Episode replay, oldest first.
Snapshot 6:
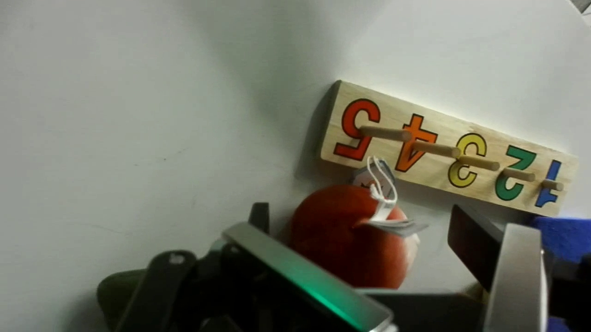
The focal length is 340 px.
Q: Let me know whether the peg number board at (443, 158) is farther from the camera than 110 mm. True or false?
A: true
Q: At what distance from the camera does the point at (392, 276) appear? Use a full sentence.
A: The camera's distance to the point at (392, 276) comes out to 176 mm.
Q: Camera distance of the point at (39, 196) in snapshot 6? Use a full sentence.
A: By my estimate, the point at (39, 196) in snapshot 6 is 204 mm from the camera.
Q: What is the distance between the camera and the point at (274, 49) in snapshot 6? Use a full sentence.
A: The depth of the point at (274, 49) in snapshot 6 is 216 mm.
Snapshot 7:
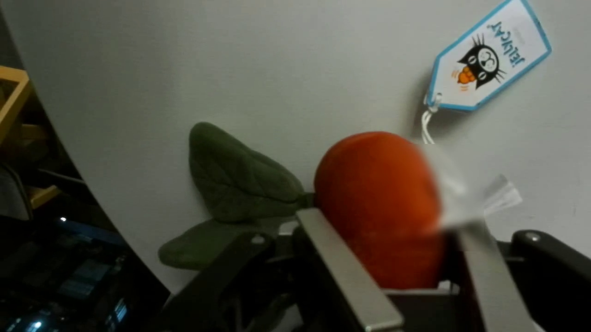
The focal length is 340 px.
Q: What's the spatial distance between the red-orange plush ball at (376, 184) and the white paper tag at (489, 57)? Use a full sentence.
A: The estimated distance from the white paper tag at (489, 57) to the red-orange plush ball at (376, 184) is 89 mm.
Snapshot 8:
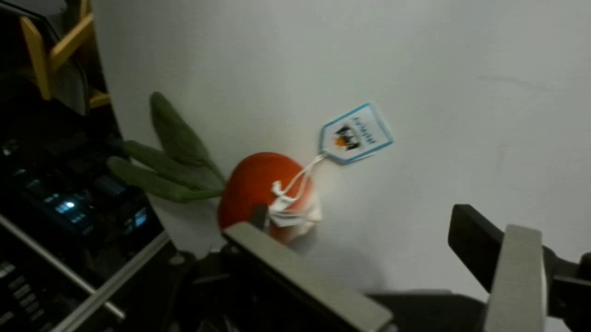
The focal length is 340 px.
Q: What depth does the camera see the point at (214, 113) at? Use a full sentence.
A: The range from the camera to the point at (214, 113) is 302 mm.
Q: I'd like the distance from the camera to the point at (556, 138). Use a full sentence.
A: The depth of the point at (556, 138) is 183 mm.
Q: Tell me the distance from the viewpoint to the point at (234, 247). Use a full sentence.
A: Relative to the camera, the point at (234, 247) sits at a depth of 111 mm.
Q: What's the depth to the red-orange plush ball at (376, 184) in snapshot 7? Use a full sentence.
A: The camera is separated from the red-orange plush ball at (376, 184) in snapshot 7 by 123 mm.
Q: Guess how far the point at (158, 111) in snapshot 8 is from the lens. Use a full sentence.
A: Relative to the camera, the point at (158, 111) in snapshot 8 sits at a depth of 322 mm.
